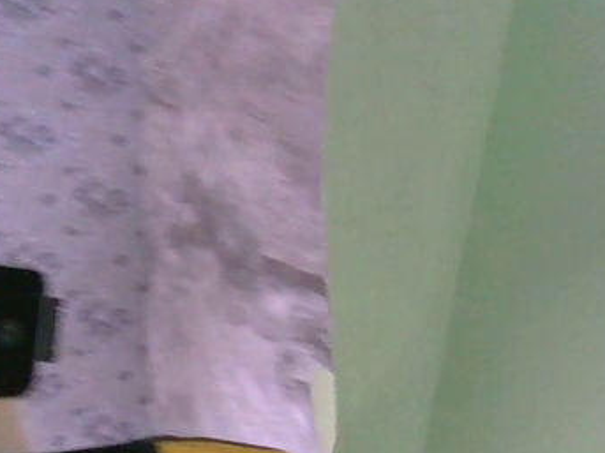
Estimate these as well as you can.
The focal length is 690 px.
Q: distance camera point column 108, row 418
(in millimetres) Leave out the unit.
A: 653
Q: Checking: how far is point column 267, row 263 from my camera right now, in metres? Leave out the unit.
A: 0.392
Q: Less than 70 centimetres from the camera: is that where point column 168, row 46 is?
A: Yes.
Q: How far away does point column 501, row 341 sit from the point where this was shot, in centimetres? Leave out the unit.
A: 20.6
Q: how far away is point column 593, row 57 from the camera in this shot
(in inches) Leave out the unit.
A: 7.3
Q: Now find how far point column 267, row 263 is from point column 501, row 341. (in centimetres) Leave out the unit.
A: 20.3
